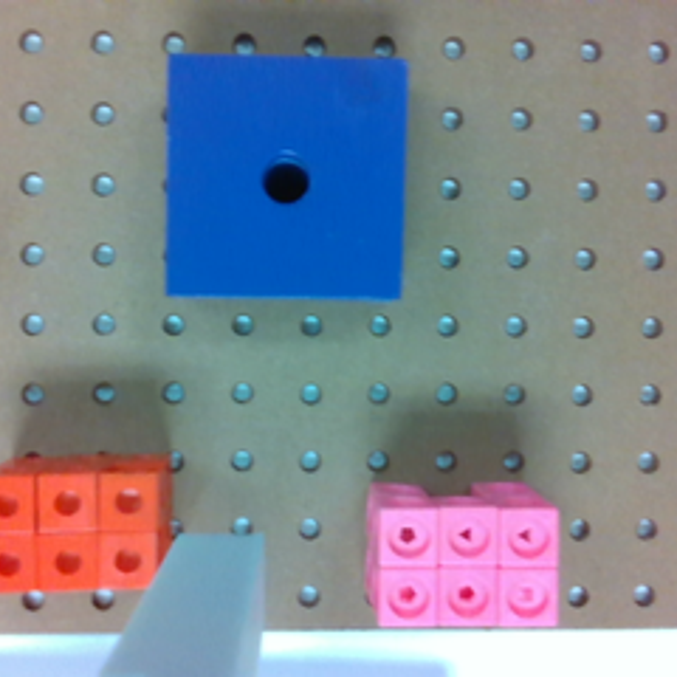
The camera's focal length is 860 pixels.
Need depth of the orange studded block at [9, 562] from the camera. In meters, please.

about 0.285 meters

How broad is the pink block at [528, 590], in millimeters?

about 19 millimeters

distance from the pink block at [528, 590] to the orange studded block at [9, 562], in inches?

about 6.7 inches

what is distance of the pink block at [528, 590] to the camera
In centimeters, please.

about 29.0 centimeters

